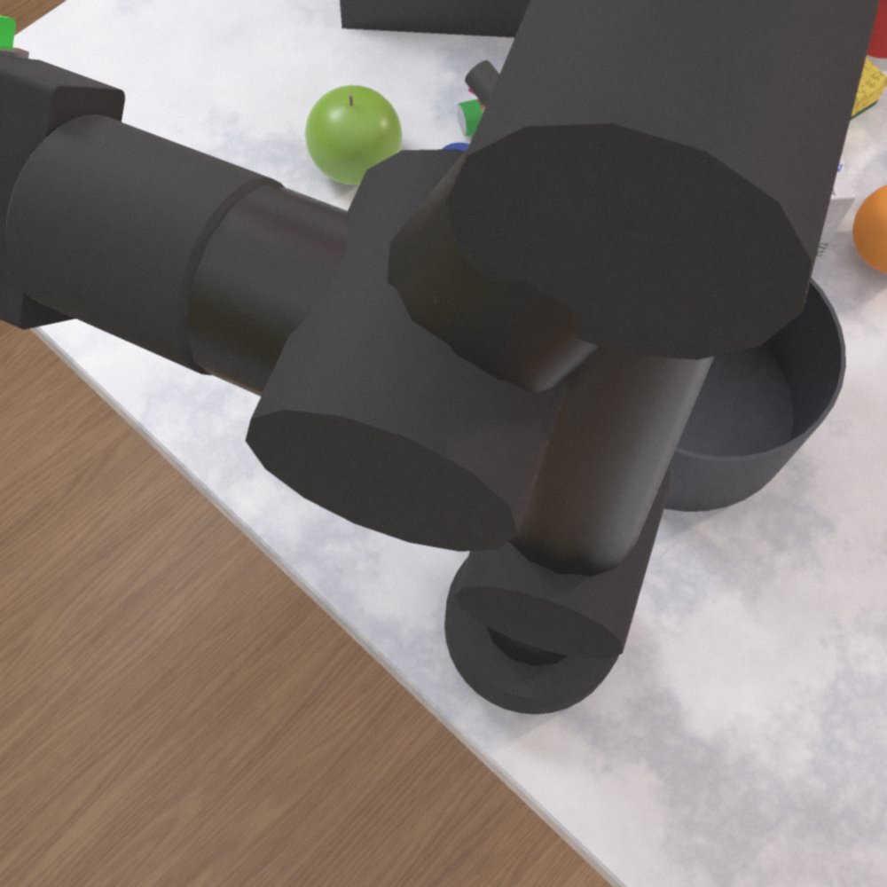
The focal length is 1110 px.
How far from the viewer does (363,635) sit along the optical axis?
28.67 inches

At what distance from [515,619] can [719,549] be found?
0.252 meters

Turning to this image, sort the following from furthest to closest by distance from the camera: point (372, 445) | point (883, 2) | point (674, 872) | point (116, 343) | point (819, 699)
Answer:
point (883, 2) > point (116, 343) > point (819, 699) > point (674, 872) > point (372, 445)

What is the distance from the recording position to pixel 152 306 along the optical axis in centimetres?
35.0

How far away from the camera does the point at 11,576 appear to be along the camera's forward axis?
60.53 inches

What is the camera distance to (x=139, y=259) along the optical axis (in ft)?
1.138

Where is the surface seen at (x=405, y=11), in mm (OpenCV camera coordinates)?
(-31, -355, 918)

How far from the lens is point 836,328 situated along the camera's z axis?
722 mm

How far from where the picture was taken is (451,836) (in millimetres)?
1414

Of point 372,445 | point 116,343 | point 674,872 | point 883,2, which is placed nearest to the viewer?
point 372,445

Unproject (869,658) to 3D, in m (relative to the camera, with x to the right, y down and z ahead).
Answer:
(0.279, 0.141, 0.730)

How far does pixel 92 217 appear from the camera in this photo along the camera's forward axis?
0.352 m

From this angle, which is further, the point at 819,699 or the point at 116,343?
the point at 116,343

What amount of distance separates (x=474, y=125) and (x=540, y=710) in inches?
17.98

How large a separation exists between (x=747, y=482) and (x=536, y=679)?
19.0 centimetres

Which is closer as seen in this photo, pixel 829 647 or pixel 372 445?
pixel 372 445

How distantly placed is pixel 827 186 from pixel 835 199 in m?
0.583

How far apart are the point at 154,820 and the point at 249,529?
0.813 m

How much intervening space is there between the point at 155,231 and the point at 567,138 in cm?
16.1

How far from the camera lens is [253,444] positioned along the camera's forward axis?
1.118 ft

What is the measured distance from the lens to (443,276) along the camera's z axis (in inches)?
11.80

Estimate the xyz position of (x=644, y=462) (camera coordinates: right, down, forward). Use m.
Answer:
(0.074, 0.007, 0.409)
